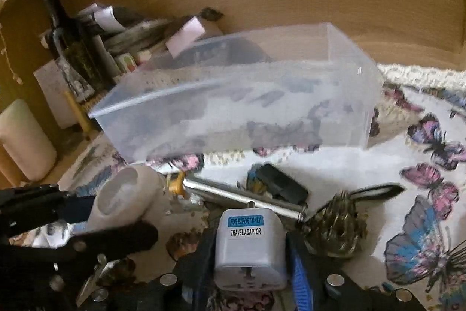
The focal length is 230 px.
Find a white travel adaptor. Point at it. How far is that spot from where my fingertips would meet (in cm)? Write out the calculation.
Where the fingertips would meet: at (252, 244), depth ≈ 12.9 cm
White travel adaptor: at (250, 236), depth ≈ 9.4 cm
Ahead = object depth - fingertip depth = 9.4 - 12.9 = -3.5 cm
Right of the fingertips ≈ -0.1 cm
Down from the fingertips ≈ -1.3 cm
Distance = √(ahead² + right² + down²) = √((-3.5)² + (-0.1)² + (-1.3)²) = 3.7 cm
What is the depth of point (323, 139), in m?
0.188
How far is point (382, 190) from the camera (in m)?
0.151
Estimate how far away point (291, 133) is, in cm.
18.7
